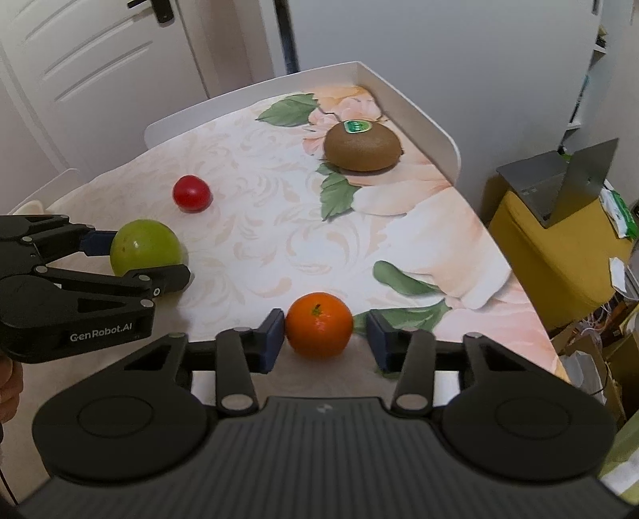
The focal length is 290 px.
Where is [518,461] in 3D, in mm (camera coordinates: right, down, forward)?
(34, 38, 33)

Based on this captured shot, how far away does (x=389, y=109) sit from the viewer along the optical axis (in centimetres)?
27.7

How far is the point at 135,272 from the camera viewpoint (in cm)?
14.5

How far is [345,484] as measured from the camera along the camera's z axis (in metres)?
0.036

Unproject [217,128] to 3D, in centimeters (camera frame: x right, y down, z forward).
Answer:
(-12.0, -13.3, 30.4)

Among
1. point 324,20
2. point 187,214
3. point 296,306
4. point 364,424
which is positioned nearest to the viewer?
point 364,424

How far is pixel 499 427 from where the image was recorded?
1.69 inches

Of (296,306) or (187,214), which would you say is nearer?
(296,306)

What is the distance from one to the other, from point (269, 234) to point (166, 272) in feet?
0.263

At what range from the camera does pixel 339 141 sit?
225mm

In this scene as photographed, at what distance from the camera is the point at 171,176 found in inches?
10.81

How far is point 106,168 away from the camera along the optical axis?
3.528ft

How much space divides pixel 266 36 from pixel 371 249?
314mm

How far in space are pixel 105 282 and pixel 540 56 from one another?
81.9 cm

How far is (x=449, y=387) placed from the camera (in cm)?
13.6

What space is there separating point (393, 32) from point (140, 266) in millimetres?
439

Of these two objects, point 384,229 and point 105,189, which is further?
point 105,189

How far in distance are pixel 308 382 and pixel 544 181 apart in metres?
0.803

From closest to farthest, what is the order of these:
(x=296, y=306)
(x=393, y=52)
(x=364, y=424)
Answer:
(x=364, y=424)
(x=296, y=306)
(x=393, y=52)

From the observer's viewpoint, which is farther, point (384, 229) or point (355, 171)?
point (355, 171)

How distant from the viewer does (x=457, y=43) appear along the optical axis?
1.259 feet

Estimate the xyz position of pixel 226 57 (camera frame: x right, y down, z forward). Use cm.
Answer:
(-36.9, -72.1, 93.1)

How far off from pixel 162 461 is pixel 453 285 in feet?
0.588
